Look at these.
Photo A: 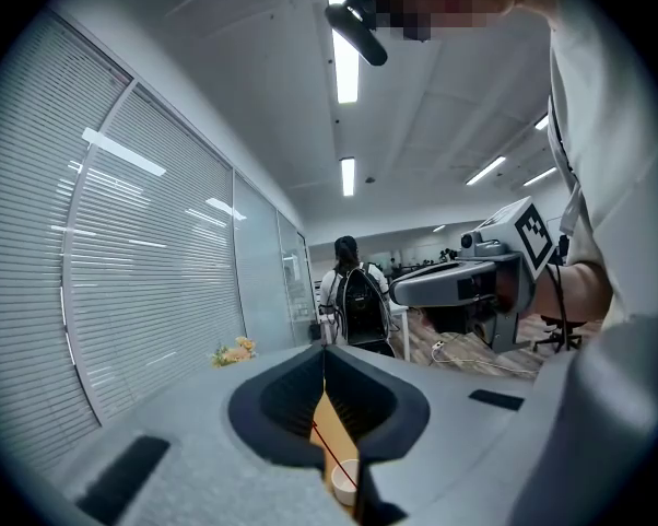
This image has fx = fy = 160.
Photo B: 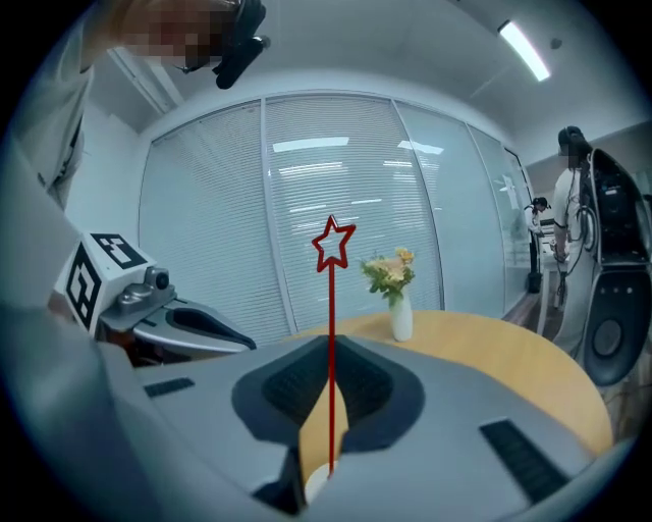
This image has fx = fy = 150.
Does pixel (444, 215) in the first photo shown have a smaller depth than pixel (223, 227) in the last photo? no
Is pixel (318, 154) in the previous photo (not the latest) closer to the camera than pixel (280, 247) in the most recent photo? no
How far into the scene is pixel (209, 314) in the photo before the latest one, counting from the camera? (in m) 0.78 metres
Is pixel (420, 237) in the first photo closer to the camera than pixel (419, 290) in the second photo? no
